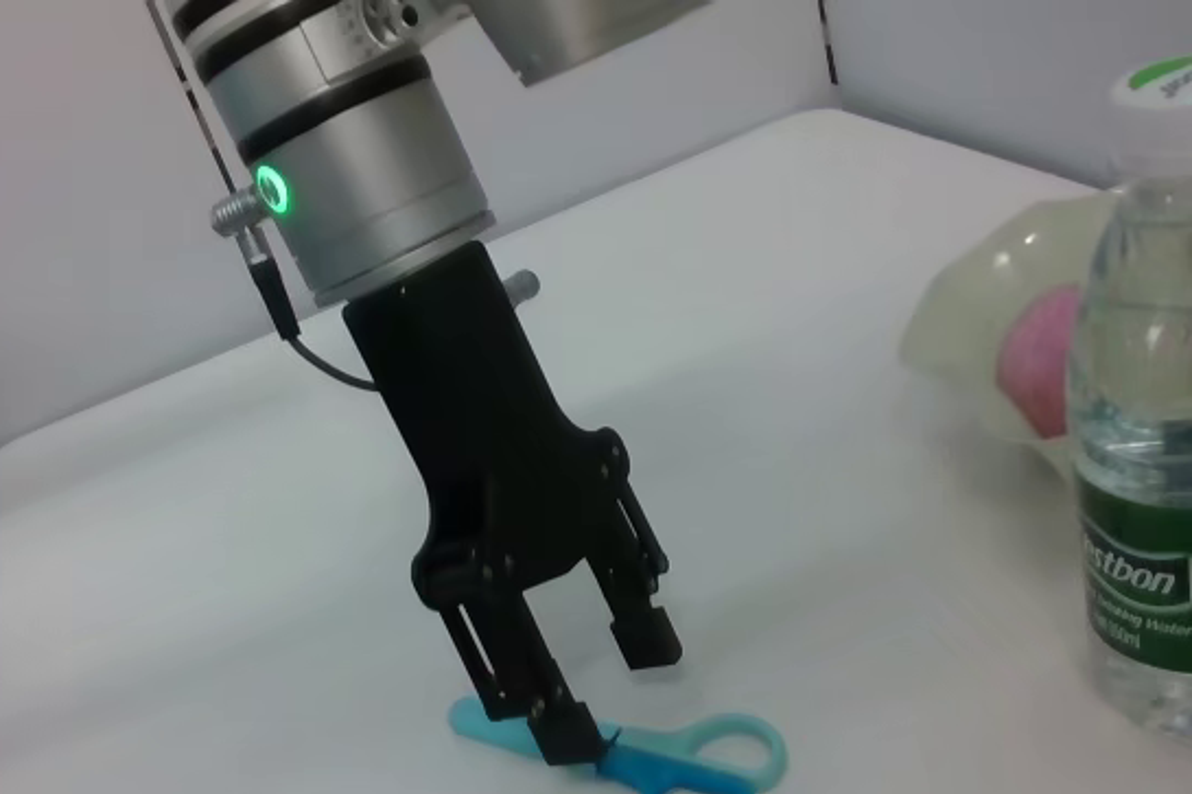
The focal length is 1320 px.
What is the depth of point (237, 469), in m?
0.69
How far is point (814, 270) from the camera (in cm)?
68.6
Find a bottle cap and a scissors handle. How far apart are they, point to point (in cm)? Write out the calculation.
Bottle cap: pixel (1151, 97), depth ~ 29.0 cm
Scissors handle: pixel (655, 775), depth ~ 41.4 cm
Gap across the image ~ 19.5 cm
Depth gap = 41.4 - 29.0 = 12.4 cm
Straight-line distance = sqrt(gap across the image**2 + depth gap**2) = sqrt(19.5**2 + 12.4**2) = 23.1 cm
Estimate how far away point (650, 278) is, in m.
0.74
